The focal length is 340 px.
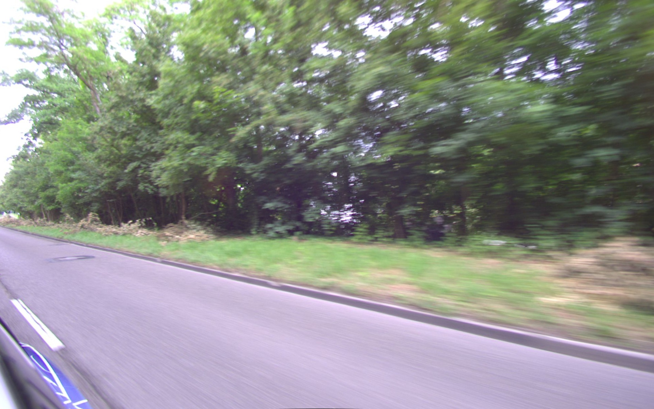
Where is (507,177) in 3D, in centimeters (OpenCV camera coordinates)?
(449, -62, 824)

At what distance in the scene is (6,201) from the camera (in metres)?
45.8

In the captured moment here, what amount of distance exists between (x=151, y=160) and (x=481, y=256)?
1521cm

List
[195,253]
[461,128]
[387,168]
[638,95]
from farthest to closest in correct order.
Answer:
[195,253] > [387,168] > [461,128] > [638,95]

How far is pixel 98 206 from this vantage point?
2147 centimetres

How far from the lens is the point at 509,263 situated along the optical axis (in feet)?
20.6

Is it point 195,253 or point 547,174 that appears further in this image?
point 195,253

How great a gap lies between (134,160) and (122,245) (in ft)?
21.3

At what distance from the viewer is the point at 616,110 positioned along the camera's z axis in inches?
211

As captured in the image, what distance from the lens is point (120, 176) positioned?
18.9 m

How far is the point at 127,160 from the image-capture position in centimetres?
1662

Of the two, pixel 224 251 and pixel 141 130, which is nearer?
pixel 224 251

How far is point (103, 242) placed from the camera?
14.0m

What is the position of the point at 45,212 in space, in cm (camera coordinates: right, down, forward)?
(-3126, 104, 3836)

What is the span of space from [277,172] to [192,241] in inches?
139

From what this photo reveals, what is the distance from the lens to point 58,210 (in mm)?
38068

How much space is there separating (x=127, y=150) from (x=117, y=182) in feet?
6.18

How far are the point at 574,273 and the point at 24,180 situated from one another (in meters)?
51.8

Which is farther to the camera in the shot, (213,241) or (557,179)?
(557,179)

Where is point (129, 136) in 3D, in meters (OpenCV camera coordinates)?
(-9.39, -3.20, 16.62)

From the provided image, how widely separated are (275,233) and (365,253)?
6334 mm

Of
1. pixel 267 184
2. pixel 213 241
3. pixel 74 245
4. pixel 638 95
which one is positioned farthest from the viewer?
pixel 74 245

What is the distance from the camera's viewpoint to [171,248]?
10.5 metres
